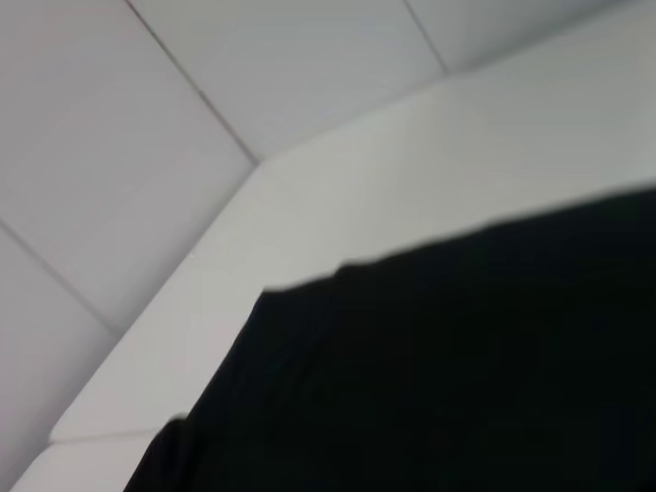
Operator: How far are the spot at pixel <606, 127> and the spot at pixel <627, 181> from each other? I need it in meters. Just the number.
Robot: 0.099
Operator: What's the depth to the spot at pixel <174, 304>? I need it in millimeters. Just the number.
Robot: 917
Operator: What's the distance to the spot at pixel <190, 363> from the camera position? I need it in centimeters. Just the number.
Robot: 74.3
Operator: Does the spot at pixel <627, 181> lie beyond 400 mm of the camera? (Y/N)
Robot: Y
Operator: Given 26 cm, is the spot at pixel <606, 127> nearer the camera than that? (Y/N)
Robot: N
